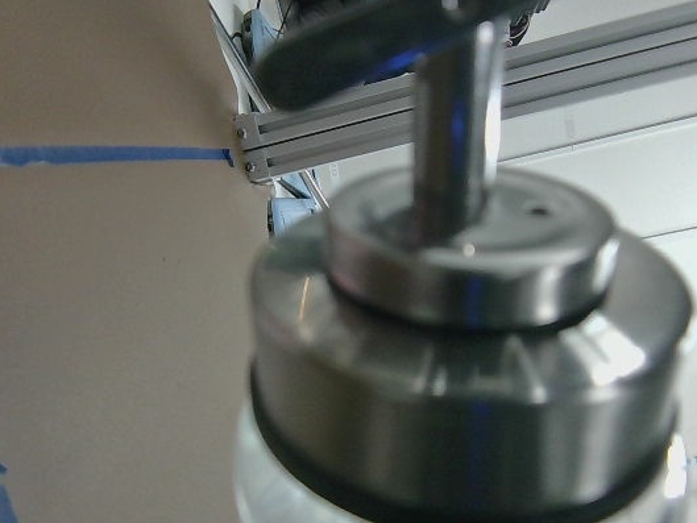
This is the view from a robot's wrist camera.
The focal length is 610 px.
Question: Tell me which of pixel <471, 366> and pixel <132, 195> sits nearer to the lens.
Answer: Pixel <471, 366>

